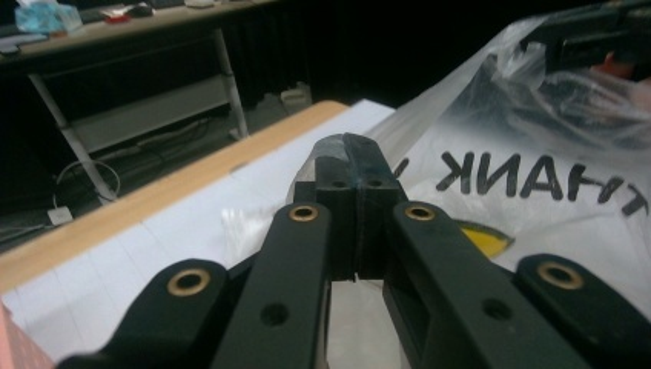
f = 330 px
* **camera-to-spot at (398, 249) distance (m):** 0.073
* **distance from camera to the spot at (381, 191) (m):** 0.087
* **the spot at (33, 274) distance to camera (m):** 0.344
